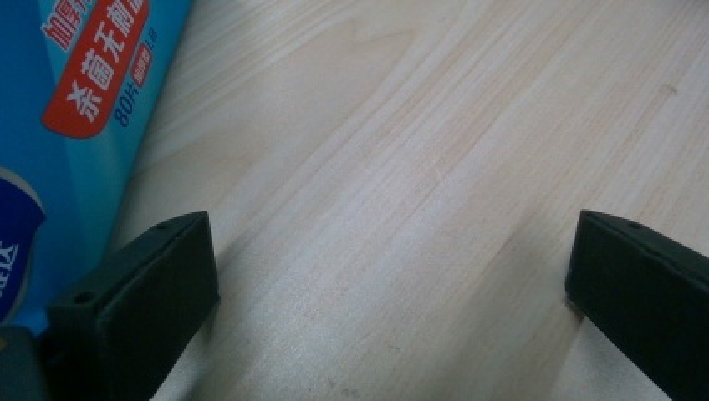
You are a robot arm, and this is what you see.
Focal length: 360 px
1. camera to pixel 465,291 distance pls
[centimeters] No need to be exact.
The distance from the camera to pixel 465,291 is 10 centimetres.
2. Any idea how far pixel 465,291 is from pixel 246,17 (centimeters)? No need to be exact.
The distance of pixel 465,291 from pixel 246,17 is about 13 centimetres.
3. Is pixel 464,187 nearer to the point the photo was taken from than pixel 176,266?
No
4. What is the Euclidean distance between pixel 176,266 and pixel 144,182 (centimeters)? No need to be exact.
The Euclidean distance from pixel 176,266 to pixel 144,182 measures 6 centimetres.
